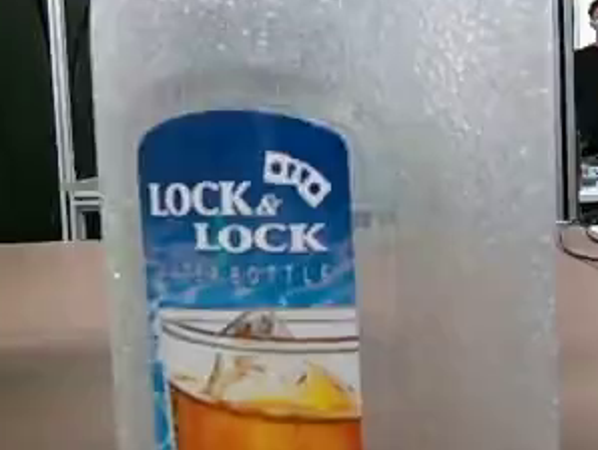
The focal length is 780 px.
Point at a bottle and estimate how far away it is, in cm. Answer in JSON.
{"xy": [324, 109], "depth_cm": 11.7}
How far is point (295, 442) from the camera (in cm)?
12.1
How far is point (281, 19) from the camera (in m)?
0.116
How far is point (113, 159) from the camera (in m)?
0.133
